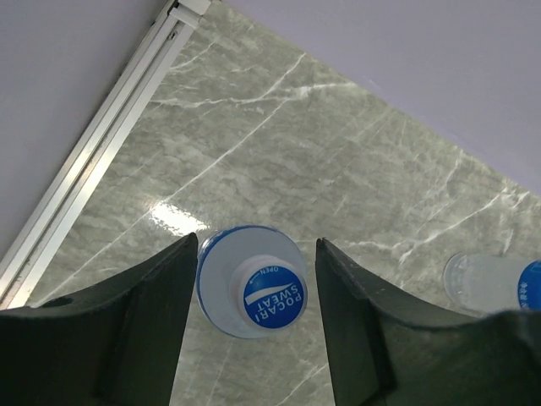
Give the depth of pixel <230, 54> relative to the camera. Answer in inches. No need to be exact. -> 14 inches
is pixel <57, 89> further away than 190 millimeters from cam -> yes
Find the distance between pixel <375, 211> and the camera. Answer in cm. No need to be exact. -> 37 centimeters
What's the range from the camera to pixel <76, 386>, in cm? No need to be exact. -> 6 centimeters
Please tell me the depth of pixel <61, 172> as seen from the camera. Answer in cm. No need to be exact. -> 33 centimeters
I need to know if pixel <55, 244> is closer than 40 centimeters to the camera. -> yes
